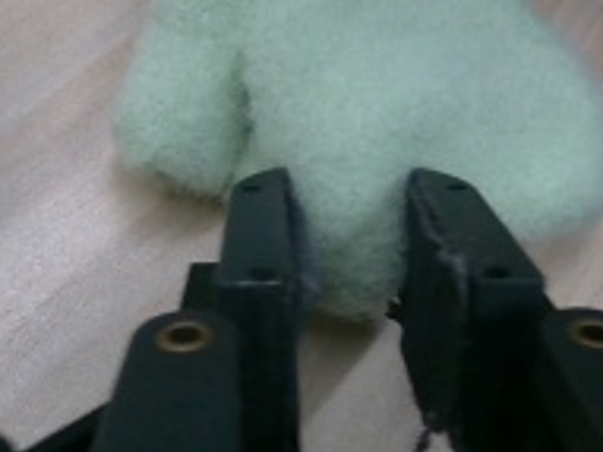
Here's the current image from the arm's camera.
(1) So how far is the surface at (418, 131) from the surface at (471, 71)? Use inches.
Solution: I get 0.8 inches.
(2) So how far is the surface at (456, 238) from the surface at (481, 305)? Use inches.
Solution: I get 0.4 inches.
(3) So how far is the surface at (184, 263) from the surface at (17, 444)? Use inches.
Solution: I get 1.4 inches.
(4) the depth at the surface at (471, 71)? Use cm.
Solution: Approximately 10.7 centimeters.
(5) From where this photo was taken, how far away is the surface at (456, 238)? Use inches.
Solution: Around 3.0 inches.
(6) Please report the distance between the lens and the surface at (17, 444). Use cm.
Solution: Looks like 9.8 centimeters.
